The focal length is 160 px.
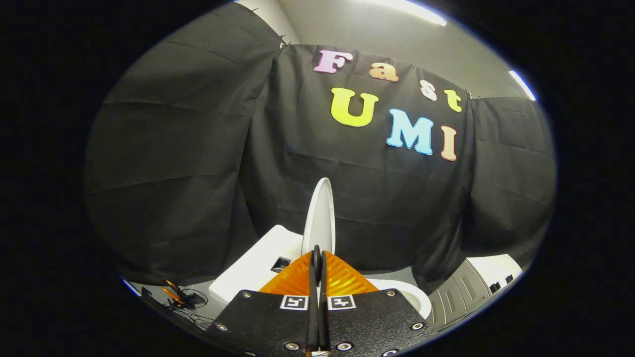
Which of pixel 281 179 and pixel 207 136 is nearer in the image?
pixel 207 136

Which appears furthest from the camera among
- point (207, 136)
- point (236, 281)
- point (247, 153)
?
point (247, 153)

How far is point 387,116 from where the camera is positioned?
959mm

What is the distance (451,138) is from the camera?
95.1 cm

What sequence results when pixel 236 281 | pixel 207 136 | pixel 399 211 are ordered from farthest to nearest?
pixel 399 211
pixel 207 136
pixel 236 281

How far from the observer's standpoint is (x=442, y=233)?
1077mm

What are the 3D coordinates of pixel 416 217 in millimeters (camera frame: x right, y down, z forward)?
(694, 275, 1035)

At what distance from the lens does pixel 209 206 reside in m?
0.652

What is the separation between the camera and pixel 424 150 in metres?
0.968

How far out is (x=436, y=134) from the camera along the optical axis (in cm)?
95.4

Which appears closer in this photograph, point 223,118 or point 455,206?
point 223,118

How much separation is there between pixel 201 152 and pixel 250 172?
15.19 inches

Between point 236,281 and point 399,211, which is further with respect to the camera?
point 399,211

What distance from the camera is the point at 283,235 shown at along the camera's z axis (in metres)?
0.452

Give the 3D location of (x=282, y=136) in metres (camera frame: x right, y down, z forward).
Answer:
(-0.249, -0.342, 0.943)

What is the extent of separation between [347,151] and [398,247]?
0.909m

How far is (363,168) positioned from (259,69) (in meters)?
1.051

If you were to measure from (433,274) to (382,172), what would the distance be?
3.991 feet

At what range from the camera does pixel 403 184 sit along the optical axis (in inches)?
39.21

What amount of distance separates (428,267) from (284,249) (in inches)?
57.71

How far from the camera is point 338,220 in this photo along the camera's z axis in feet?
3.379

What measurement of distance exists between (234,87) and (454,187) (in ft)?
5.635

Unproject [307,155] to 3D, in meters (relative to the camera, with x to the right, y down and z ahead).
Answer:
(-0.092, -0.208, 0.981)
